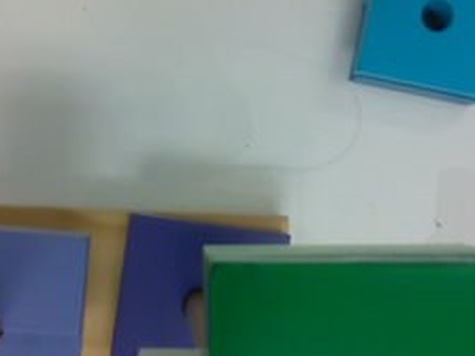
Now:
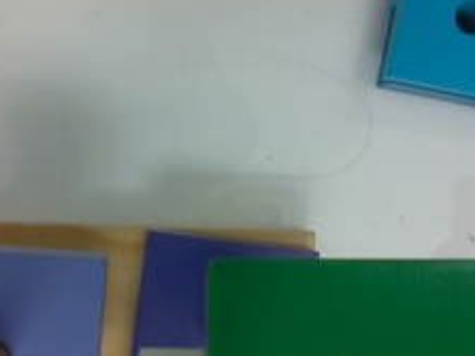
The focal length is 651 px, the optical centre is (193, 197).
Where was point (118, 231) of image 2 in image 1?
[103, 214]
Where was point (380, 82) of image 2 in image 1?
[352, 76]
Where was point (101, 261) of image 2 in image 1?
[83, 239]
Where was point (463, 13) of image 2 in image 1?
[429, 11]
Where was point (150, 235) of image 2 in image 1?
[132, 218]
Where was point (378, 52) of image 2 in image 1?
[350, 47]
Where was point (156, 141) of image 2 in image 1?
[140, 130]
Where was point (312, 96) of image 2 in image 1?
[288, 89]
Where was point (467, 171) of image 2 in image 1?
[434, 161]
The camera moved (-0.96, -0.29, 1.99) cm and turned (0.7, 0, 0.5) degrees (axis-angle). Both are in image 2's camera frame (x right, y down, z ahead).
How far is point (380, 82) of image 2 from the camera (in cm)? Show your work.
Match in image 1: (352, 76)
Lens distortion: small
With the camera's turn undone = (352, 76) rotated by (-0.7, 0, -0.5) degrees = (351, 83)
Disparity in x = 351 - 380 = -29 px
Pixels from centre = 351 - 193 = 158 px
Depth = (focal length · move right - pixels from centre · move ahead) / disparity = (651 · (-0.96) - 158 · 1.99) / (-29) = (-624.96 - 314.42) / (-29) = -939.38 / (-29) = 32.4 cm
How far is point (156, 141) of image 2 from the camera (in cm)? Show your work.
Match in image 1: (140, 130)
Lens distortion: small
With the camera's turn undone = (140, 130) rotated by (-0.7, 0, -0.5) degrees = (140, 138)
Disparity in x = 140 - 156 = -16 px
Pixels from centre = 140 - 193 = -53 px
Depth = (focal length · move right - pixels from centre · move ahead) / disparity = (651 · (-0.96) - (-53) · 1.99) / (-16) = (-624.96 - (-105.47)) / (-16) = -519.49 / (-16) = 32.5 cm
